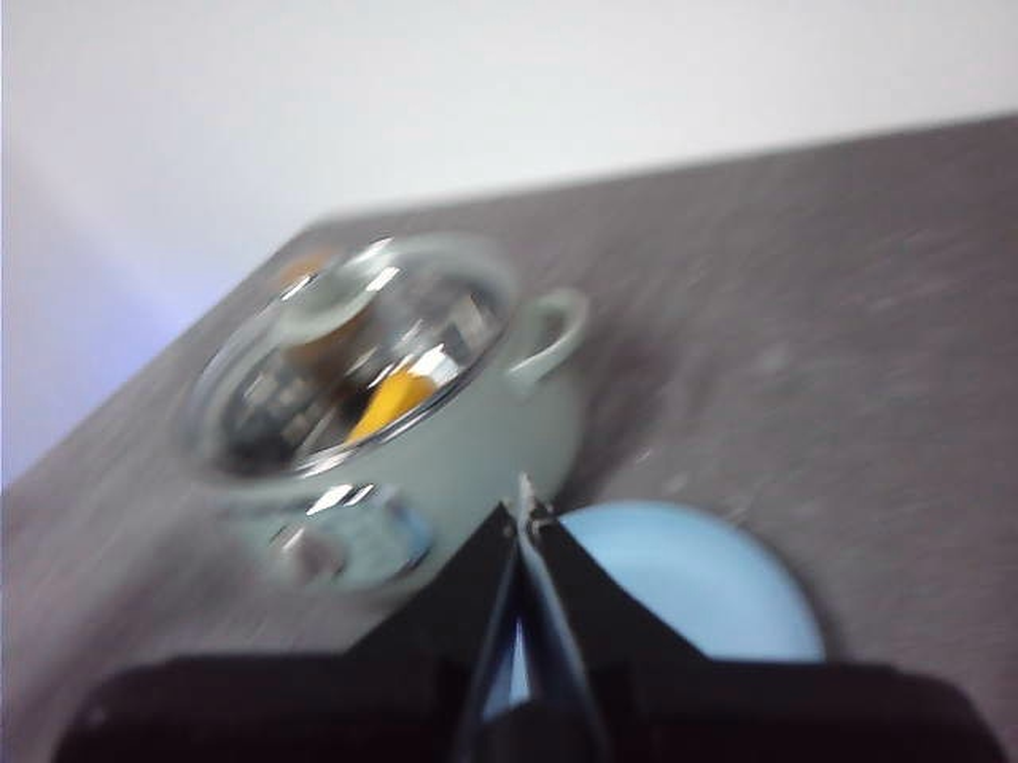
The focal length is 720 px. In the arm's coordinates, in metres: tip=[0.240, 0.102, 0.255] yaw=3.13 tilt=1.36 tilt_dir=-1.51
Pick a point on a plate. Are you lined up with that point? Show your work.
Plate: at (686, 579)
Going straight down, the gripper lands: below the image
Error right in the image ≈ 0.020 m
Error up in the image ≈ 0.166 m
Image right, in the arm's axes = (cos(yaw), sin(yaw)) = (cos(3.13), sin(3.13)) = (-1.000, 0.012)
Image up, in the arm's axes = (-sin(yaw), cos(yaw)) = (-0.012, -1.000)
Move = error right × image right + error up × image up = 0.020 × (-1.000, 0.012) + 0.166 × (-0.012, -1.000) = (-0.022, -0.166) m
Target = tip + move = (0.240, 0.102) + (-0.022, -0.166) = (0.218, -0.064) m
Length of the move = √((-0.022)² + (-0.166)²) = 0.167 m
Lined up (within 0.02 m)? 0.167 ≥ 0.02, so no
